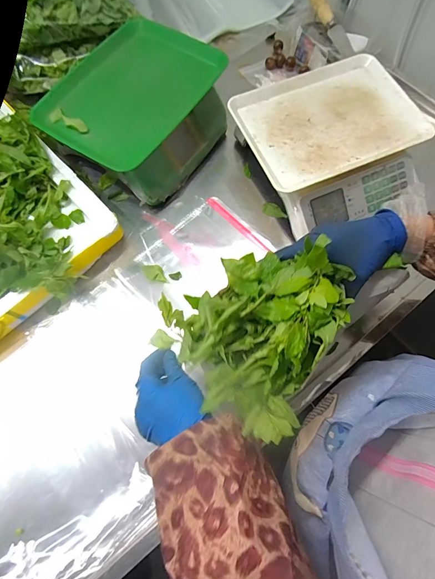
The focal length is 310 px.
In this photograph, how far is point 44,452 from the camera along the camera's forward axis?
433 millimetres

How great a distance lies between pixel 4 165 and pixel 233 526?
0.578 meters

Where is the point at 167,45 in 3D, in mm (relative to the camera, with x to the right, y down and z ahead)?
(-86, -425, 554)

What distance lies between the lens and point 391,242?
0.333 m

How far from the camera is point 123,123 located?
528mm

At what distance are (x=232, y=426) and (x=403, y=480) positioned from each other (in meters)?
0.139

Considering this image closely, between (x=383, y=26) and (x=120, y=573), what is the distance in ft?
3.192

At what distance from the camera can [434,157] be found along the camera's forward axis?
1.926ft

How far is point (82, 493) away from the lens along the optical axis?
1.367 ft

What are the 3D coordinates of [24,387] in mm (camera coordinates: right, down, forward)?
(-287, 146, 459)

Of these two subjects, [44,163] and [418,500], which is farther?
[44,163]

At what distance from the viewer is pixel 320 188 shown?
49.1 cm

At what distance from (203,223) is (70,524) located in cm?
48.4

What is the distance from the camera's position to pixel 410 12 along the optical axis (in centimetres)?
55.2

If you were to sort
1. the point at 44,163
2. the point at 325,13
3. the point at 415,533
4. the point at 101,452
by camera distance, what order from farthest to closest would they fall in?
the point at 325,13, the point at 44,163, the point at 101,452, the point at 415,533

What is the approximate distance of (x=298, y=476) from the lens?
1.133 ft

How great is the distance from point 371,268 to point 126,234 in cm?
40.3

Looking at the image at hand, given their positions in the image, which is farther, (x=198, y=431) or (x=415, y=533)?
(x=198, y=431)

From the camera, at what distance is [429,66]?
625mm

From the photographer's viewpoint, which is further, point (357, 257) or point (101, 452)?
point (101, 452)

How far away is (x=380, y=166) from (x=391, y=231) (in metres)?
0.228

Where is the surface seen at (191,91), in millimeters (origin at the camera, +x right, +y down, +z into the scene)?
(-44, -339, 544)

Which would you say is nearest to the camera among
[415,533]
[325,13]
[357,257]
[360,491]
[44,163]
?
[415,533]
